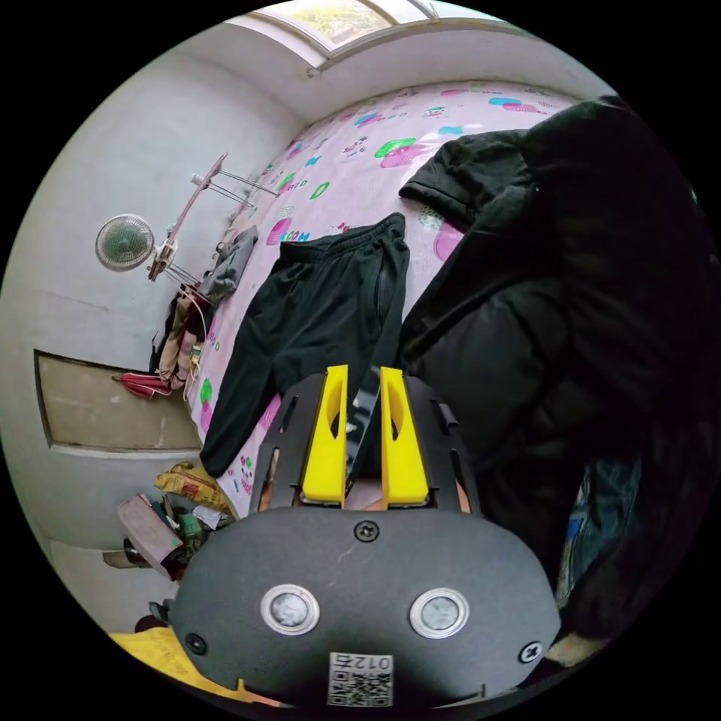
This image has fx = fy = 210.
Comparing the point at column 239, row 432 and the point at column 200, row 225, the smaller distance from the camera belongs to the point at column 239, row 432.
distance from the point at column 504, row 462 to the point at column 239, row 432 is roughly 73.2 cm
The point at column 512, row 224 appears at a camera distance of 18.9 cm.
